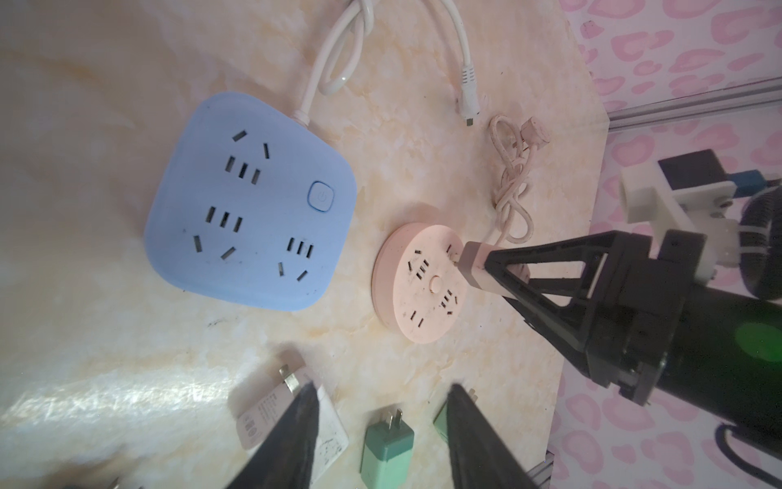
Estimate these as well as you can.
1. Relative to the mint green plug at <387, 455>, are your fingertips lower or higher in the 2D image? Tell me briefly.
In the 2D image, the fingertips appear higher than the mint green plug at <387, 455>.
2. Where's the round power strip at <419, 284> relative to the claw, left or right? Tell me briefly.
The round power strip at <419, 284>? right.
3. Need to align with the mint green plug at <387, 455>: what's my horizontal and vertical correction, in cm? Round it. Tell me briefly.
0 cm right and 16 cm down, then it's aligned.
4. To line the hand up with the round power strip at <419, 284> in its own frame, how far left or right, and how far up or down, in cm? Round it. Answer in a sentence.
To center the round power strip at <419, 284> on the tool axis, the gripper moves 3 cm right and 4 cm down.
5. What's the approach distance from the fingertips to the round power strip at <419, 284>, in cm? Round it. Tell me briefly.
About 13 cm.
